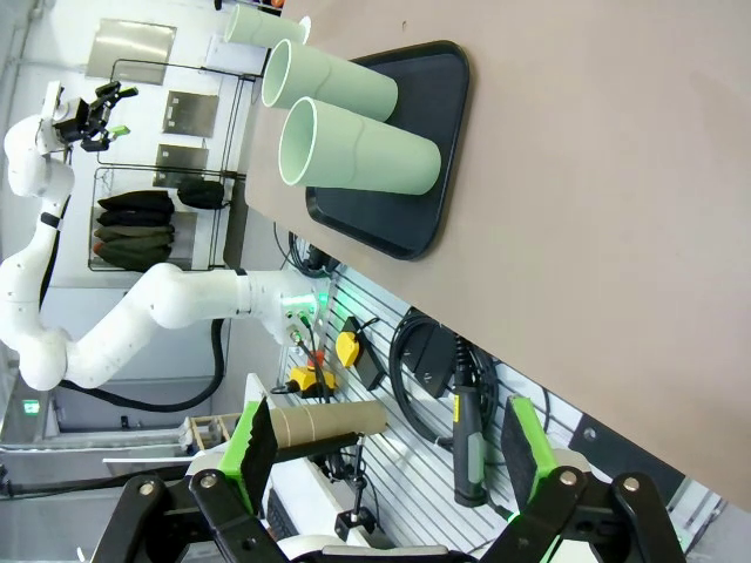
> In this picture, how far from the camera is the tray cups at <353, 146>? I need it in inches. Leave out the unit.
14.9
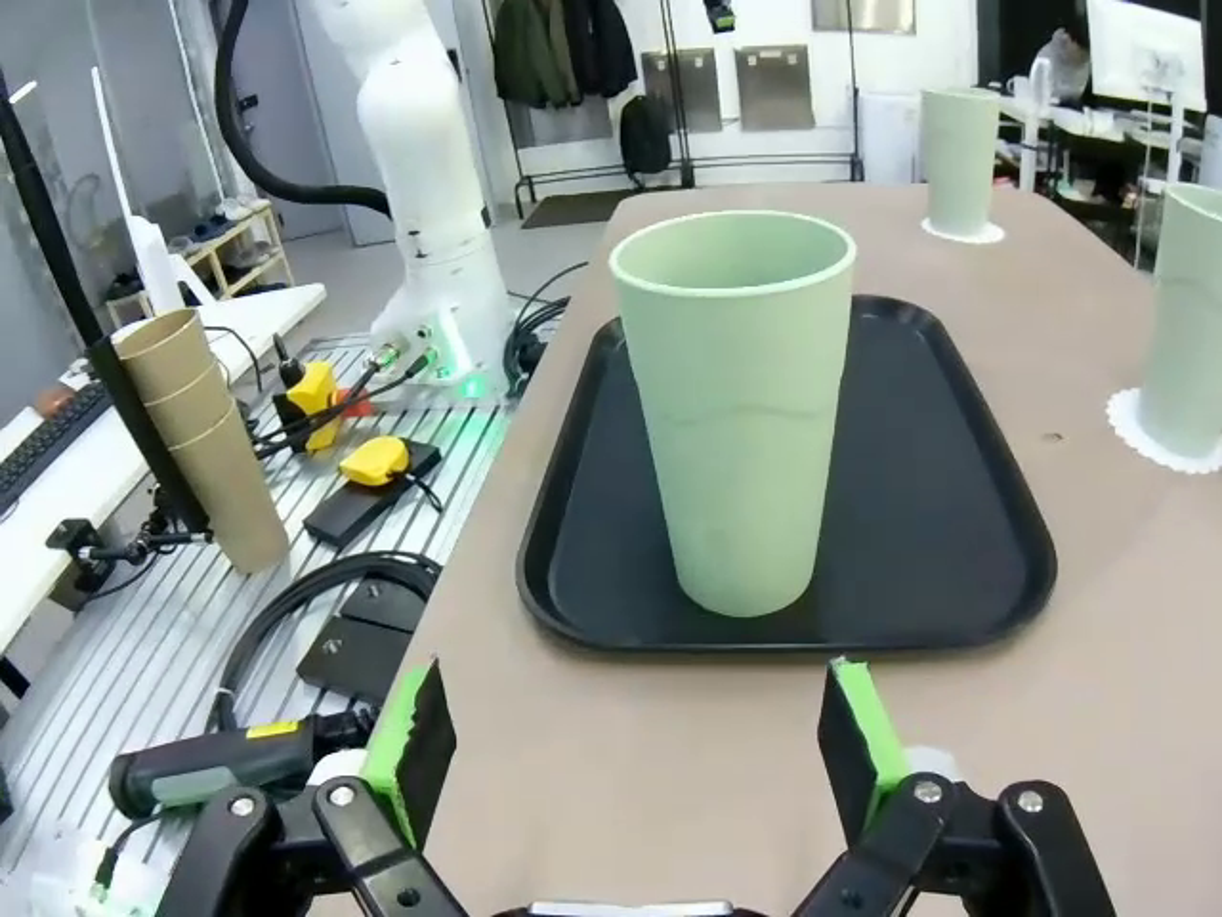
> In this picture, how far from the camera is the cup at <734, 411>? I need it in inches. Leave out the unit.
9.0
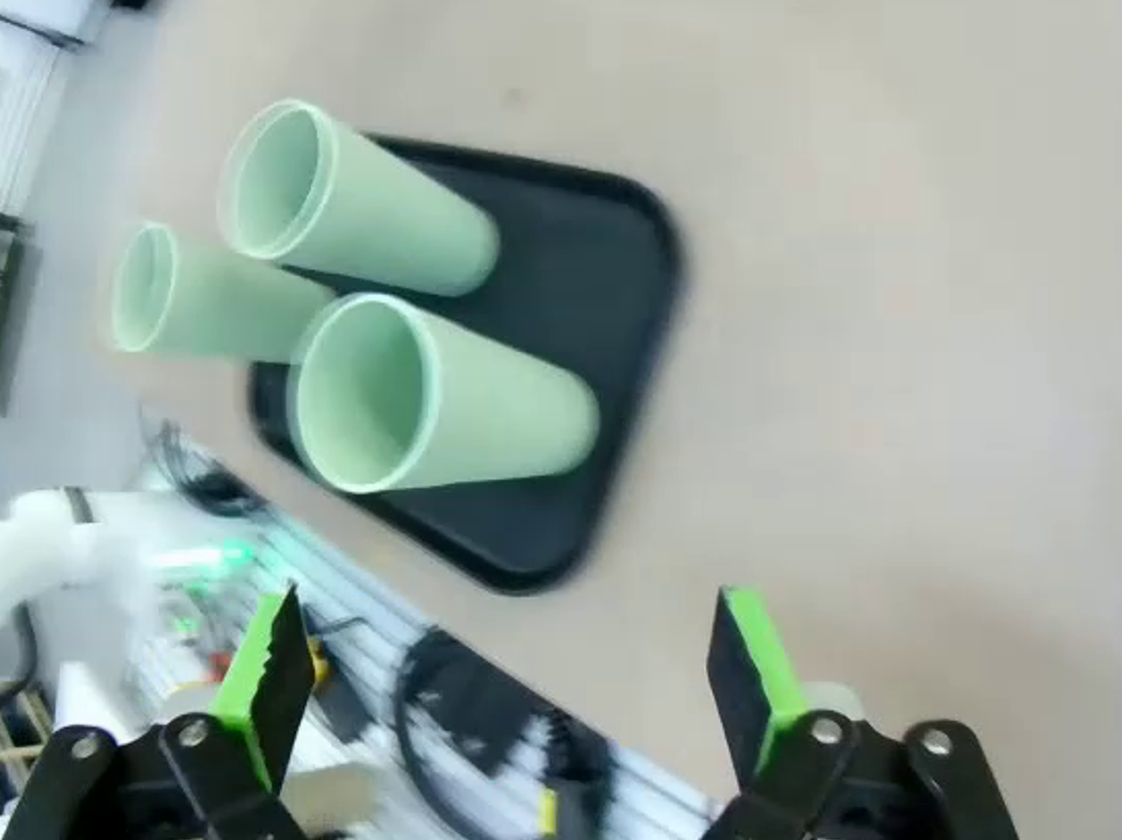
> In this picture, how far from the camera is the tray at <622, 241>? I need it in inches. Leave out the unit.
17.1
